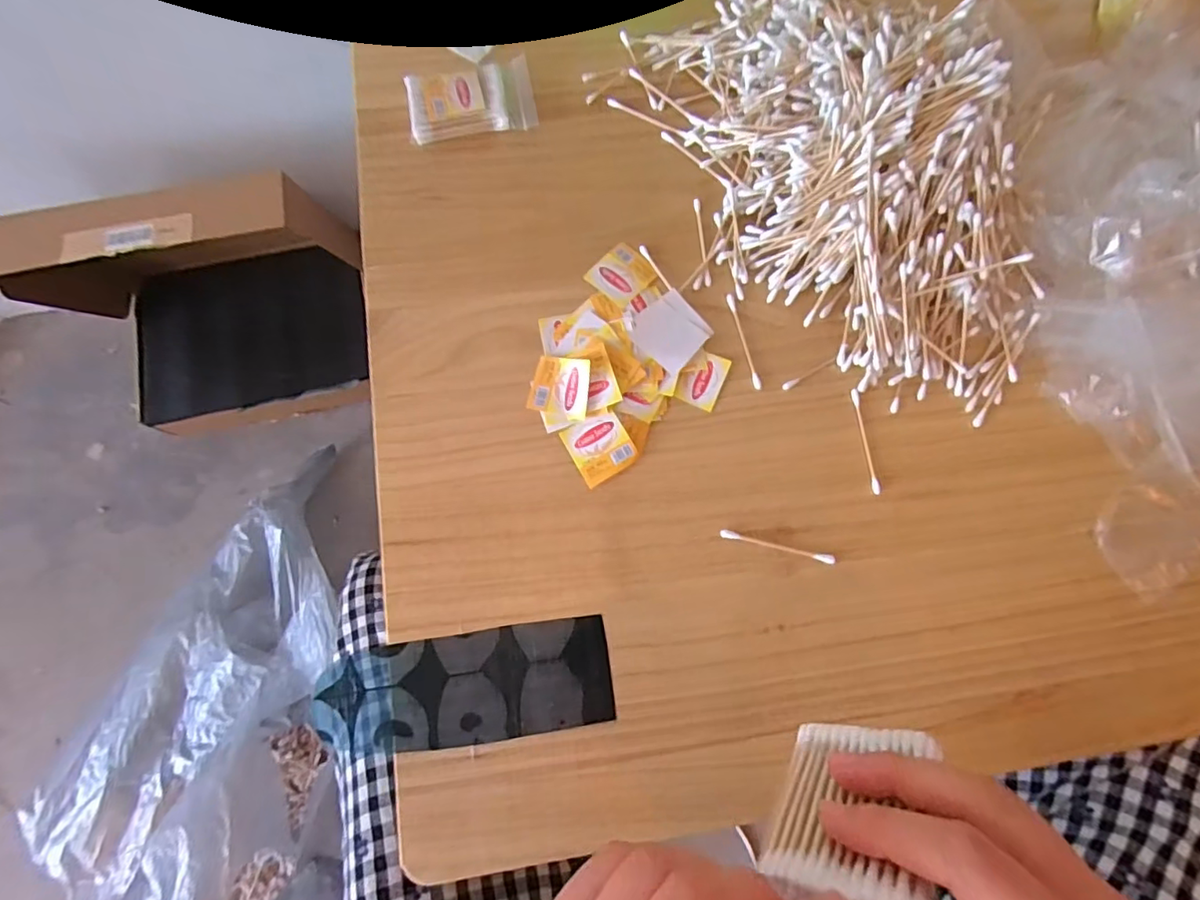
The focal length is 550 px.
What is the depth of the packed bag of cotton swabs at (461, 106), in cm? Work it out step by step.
Endpoints: (408, 113), (532, 90)
Real size ≈ 9.7 cm
Size in the image = √((532 - 408)² + (113 - 90)²) = 126 px
Depth = focal length · real size / size in the image = 550 · 9.7 / 126 = 42.3 cm
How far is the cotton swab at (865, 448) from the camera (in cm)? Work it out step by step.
Endpoints: (854, 388), (877, 496)
Real size ≈ 7.3 cm
Size in the image = √((877 - 854)² + (496 - 388)²) = 110 px
Depth = focal length · real size / size in the image = 550 · 7.3 / 110 = 36.5 cm
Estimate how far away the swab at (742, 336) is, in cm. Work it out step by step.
Endpoints: (728, 293), (759, 390)
Real size ≈ 7.0 cm
Size in the image = √((759 - 728)² + (390 - 293)²) = 102 px
Depth = focal length · real size / size in the image = 550 · 7.0 / 102 = 37.7 cm
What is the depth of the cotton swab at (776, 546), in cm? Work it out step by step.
Endpoints: (719, 533), (836, 561)
Real size ≈ 7.6 cm
Size in the image = √((836 - 719)² + (561 - 533)²) = 120 px
Depth = focal length · real size / size in the image = 550 · 7.6 / 120 = 34.8 cm
